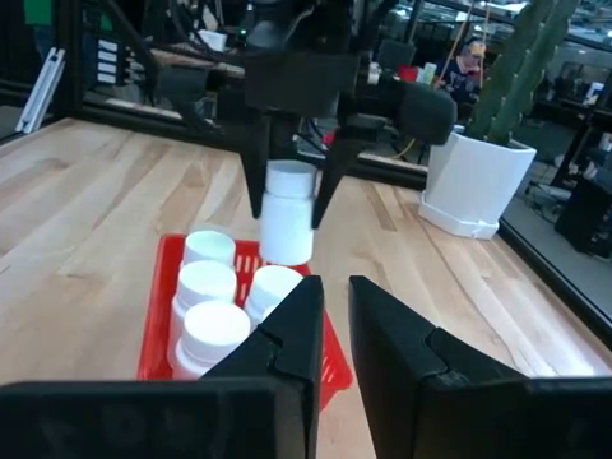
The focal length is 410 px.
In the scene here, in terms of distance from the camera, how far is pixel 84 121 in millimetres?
708

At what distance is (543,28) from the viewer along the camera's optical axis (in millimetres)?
513

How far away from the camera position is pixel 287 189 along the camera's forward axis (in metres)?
0.285

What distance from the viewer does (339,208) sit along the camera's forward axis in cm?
61.5

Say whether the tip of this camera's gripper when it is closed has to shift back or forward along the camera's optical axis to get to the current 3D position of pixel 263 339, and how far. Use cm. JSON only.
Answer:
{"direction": "back", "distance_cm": 3.9}

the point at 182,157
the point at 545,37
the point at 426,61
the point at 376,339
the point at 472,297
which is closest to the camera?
the point at 376,339

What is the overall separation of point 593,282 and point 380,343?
3.110 m

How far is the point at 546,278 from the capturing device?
54.6cm

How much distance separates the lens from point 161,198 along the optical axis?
0.513 meters

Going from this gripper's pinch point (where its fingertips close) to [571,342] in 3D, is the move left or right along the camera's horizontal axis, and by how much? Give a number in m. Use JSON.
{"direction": "right", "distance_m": 0.268}

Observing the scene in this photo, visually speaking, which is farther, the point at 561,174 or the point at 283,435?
the point at 561,174

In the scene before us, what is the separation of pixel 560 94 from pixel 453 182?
3.859 metres

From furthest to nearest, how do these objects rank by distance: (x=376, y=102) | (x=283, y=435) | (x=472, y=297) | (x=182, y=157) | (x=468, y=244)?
(x=182, y=157), (x=468, y=244), (x=472, y=297), (x=376, y=102), (x=283, y=435)

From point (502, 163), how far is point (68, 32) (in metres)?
0.694

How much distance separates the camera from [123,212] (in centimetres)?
46.2

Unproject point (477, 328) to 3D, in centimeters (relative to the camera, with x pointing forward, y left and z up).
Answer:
(41.5, -17.3, -9.9)

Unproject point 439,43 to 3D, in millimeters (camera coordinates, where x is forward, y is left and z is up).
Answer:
(3512, -1138, 1584)

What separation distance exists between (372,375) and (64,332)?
0.926 feet

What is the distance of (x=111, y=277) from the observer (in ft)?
1.171

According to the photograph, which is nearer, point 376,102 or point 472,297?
point 376,102

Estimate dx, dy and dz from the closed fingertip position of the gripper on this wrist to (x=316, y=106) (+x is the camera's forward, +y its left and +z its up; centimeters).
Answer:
(11.0, 0.4, 8.4)

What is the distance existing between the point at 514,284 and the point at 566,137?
12.359 ft

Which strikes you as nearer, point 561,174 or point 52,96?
point 52,96

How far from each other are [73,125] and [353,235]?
500 millimetres

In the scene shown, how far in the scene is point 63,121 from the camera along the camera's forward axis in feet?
2.241

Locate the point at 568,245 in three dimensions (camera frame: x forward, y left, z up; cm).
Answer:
(307.1, -195.7, -11.9)

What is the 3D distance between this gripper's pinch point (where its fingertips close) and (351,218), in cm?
48.4
